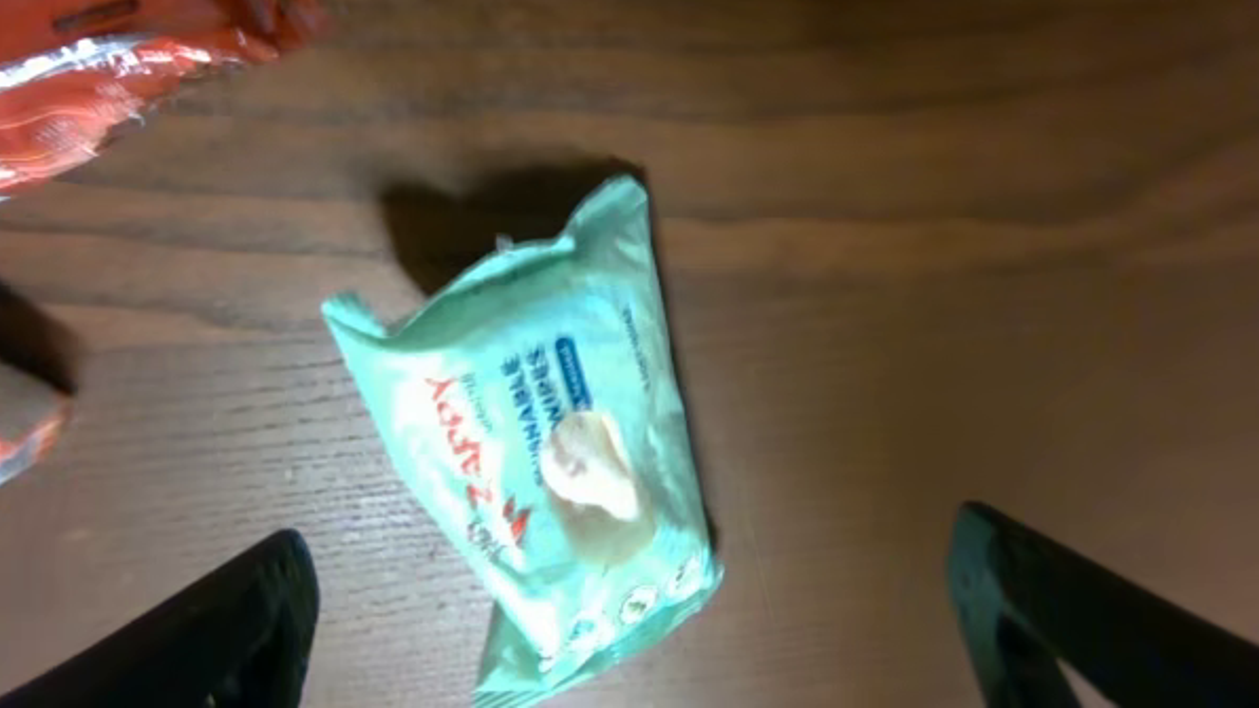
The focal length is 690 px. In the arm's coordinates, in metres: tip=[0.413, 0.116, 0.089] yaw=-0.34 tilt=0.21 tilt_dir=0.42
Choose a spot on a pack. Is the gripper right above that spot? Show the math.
Pack: at (535, 466)
Where the gripper would land: (572, 413)
Offset right in the picture ≈ -0.009 m
Offset up in the picture ≈ -0.010 m
Picture right, in the arm's axes = (cos(yaw), sin(yaw)) = (cos(-0.34), sin(-0.34)) = (0.943, -0.333)
Picture up, in the arm's axes = (-sin(yaw), cos(yaw)) = (0.333, 0.943)
Move = offset right · picture right + offset up · picture up = -0.009 · (0.943, -0.333) + (-0.010) · (0.333, 0.943) = (-0.012, -0.006) m
New position = tip + move = (0.413, 0.116) + (-0.012, -0.006) = (0.401, 0.110) m
Length of the move = √((-0.012)² + (-0.006)²) = 0.013 m
Lined up (within 0.02 m)? 0.013 < 0.02, so yes
